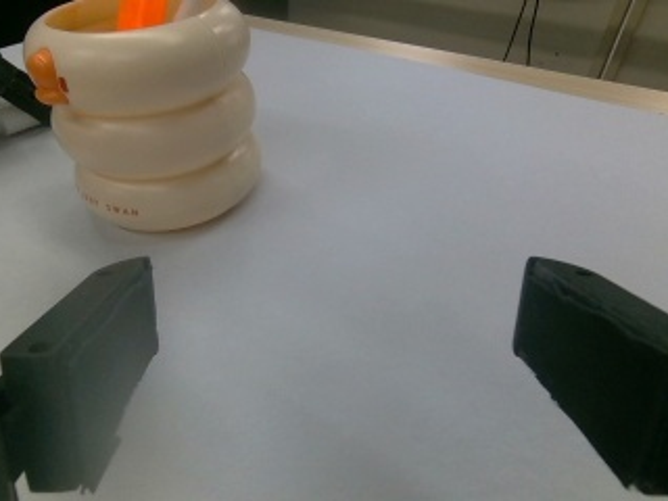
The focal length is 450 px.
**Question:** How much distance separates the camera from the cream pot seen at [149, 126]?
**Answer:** Approx. 0.188 m.

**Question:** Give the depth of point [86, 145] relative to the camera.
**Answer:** Approx. 0.191 m.

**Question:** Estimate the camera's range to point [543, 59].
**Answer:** Approx. 1.337 m.

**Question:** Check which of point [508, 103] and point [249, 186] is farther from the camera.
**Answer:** Point [508, 103].

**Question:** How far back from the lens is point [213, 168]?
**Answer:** Approx. 0.218 m.

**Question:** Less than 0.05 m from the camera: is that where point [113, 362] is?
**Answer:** No.

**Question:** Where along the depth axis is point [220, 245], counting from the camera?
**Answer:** Approx. 0.223 m.

